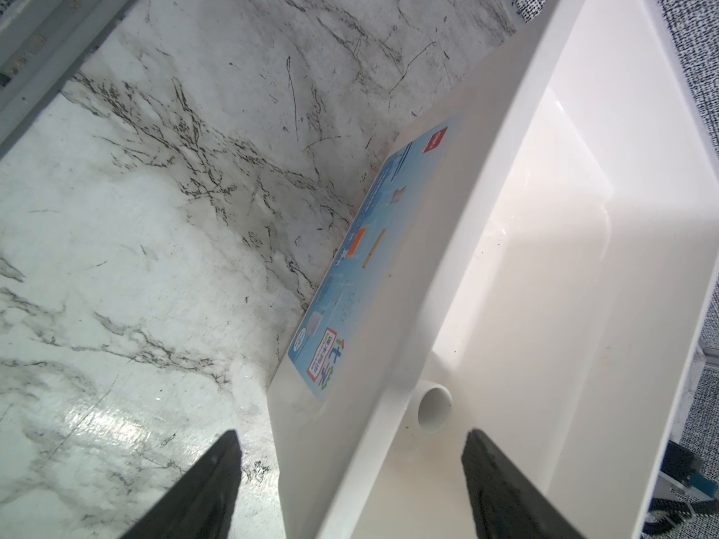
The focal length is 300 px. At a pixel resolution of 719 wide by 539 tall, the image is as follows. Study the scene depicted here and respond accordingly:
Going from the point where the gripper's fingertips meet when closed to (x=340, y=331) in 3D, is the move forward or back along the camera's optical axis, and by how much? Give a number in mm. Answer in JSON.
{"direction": "forward", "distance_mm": 71}

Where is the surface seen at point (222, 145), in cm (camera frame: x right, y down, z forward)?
(-10.4, -8.7, 22.7)

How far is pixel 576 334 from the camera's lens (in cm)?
26.4

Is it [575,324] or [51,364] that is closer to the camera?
[51,364]

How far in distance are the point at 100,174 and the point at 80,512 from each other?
0.705ft

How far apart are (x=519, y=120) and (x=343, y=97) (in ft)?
0.620

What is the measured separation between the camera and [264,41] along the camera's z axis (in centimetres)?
23.7

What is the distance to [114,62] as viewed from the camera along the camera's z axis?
19.5 centimetres

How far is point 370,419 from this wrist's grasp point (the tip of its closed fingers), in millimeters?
12

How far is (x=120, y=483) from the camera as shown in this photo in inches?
8.13

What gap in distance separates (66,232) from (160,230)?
0.051 metres

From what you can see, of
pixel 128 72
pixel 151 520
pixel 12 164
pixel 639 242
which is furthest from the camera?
pixel 639 242

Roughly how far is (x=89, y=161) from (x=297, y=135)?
14.4 centimetres

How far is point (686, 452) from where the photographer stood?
311mm

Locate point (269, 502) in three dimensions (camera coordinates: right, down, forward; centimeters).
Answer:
(-7.9, 19.1, 25.7)

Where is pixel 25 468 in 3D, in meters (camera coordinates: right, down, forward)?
(-0.214, 0.118, 0.183)

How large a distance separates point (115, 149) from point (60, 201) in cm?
4.5

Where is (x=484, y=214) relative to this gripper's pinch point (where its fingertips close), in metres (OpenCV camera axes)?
(0.051, -0.072, 0.023)

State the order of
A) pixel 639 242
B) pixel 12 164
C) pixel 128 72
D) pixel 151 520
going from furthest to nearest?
1. pixel 639 242
2. pixel 128 72
3. pixel 12 164
4. pixel 151 520

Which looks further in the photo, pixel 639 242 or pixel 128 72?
pixel 639 242

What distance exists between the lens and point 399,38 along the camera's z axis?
0.293m

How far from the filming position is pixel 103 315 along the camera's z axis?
7.80 inches

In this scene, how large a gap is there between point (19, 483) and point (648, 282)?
1.516ft

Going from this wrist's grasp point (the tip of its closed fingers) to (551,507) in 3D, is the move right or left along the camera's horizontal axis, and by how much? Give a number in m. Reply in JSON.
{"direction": "right", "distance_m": 0.045}

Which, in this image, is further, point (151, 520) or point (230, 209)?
point (230, 209)

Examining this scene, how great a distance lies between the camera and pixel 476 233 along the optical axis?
0.377 ft

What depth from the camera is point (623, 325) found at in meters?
0.242
